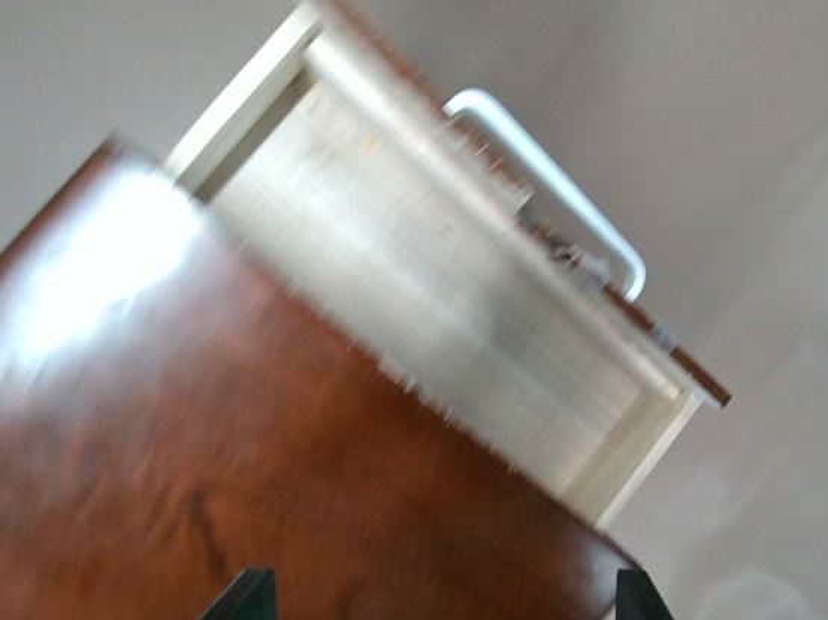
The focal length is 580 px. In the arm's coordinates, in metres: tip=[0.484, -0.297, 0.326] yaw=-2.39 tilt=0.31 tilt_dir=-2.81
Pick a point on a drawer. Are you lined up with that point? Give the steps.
Drawer: pixel (449, 314)
Spot straight below the gripper: (388, 441)
Gap right in the picture ≈ 0.051 m
Gap up in the picture ≈ 0.049 m
Picture right, in the arm's axes = (cos(yaw), sin(yaw)) = (cos(-2.39), sin(-2.39)) = (-0.731, -0.683)
Picture up, in the arm's axes = (-sin(yaw), cos(yaw)) = (0.683, -0.731)
Move = gap right × picture right + gap up × picture up = 0.051 × (-0.731, -0.683) + 0.049 × (0.683, -0.731) = (-0.004, -0.071) m
New position = tip + move = (0.484, -0.297) + (-0.004, -0.071) = (0.480, -0.368) m
Distance to move = √((-0.004)² + (-0.071)²) = 0.071 m
Lined up (within 0.02 m)? 0.071 ≥ 0.02, so no
